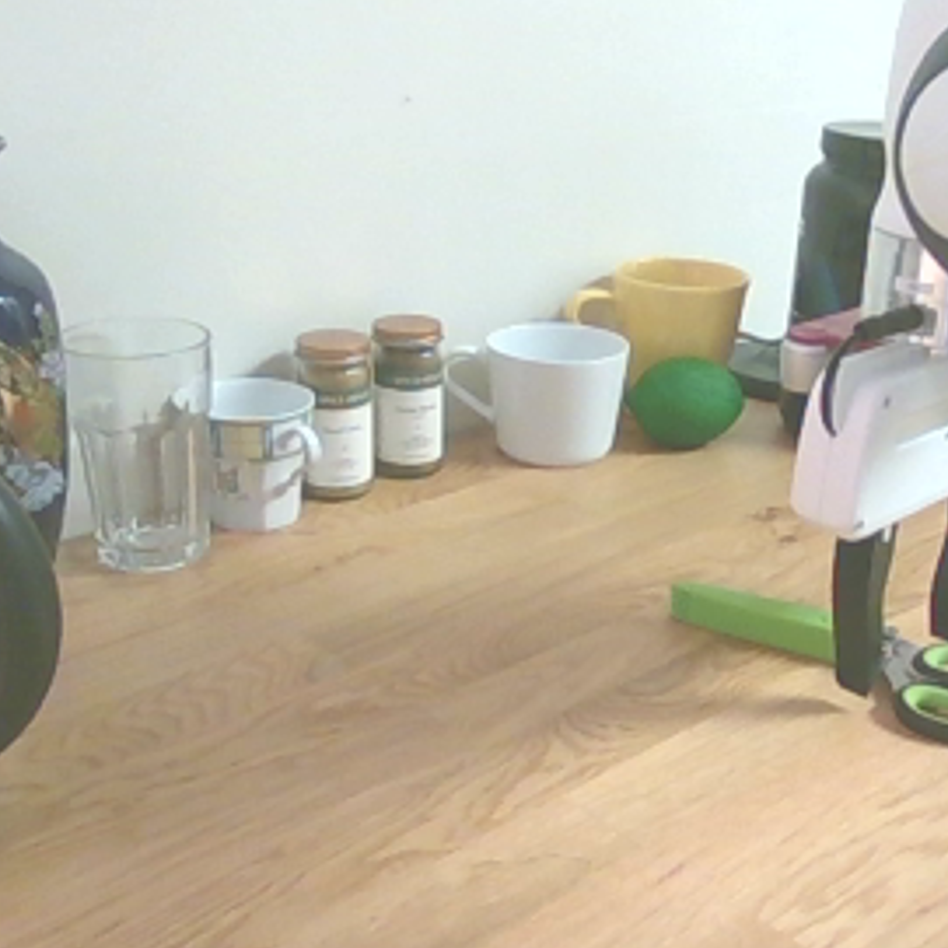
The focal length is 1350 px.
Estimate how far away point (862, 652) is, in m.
0.673
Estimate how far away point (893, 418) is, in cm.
59.7
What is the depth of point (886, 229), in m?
0.627
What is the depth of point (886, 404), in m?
0.588
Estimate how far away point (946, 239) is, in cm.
49.0
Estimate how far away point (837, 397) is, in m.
0.586
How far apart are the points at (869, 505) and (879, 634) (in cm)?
9.0
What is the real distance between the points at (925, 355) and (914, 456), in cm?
4.7
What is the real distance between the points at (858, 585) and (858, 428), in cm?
10.1
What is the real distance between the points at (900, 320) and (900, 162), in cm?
11.5
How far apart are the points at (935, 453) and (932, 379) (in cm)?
4.1
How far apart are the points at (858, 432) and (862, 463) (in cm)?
1.5
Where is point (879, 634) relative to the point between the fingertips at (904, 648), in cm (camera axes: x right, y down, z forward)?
-2.5, -1.0, -4.9
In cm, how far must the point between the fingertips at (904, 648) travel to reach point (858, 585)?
7.9
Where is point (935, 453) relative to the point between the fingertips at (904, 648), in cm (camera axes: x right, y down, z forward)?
-0.6, -9.8, -8.1
